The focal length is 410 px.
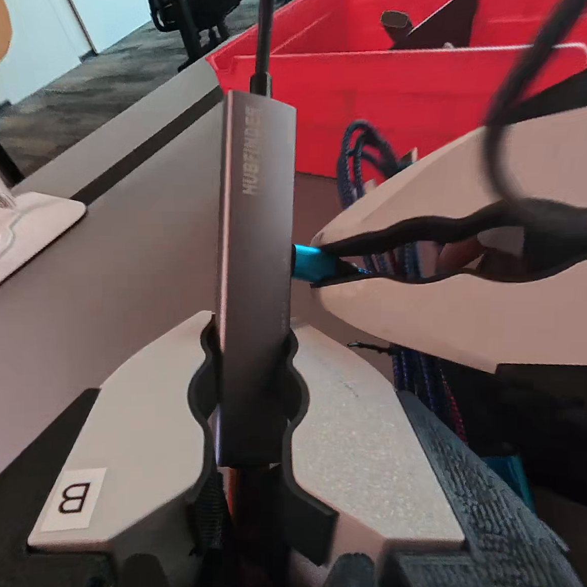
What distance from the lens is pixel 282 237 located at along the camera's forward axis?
4.66 inches

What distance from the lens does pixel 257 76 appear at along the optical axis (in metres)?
0.12

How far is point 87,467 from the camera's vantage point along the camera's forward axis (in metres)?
0.07

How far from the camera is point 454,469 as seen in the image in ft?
0.24

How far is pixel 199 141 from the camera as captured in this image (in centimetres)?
52.8

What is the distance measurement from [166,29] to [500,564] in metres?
3.26

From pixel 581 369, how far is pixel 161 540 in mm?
103

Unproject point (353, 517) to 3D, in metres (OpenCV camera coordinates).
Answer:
(0.009, 0.037, 0.063)

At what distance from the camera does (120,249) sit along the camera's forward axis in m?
0.38

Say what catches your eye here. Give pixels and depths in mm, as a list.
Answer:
- grey table [3, 335]: 325 mm
- hub [257, 241]: 115 mm

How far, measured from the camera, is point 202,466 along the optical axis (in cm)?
7.0

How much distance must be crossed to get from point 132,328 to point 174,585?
187mm

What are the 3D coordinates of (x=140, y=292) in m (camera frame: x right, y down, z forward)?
(-0.130, 0.001, 0.331)

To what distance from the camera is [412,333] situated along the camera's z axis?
0.12m
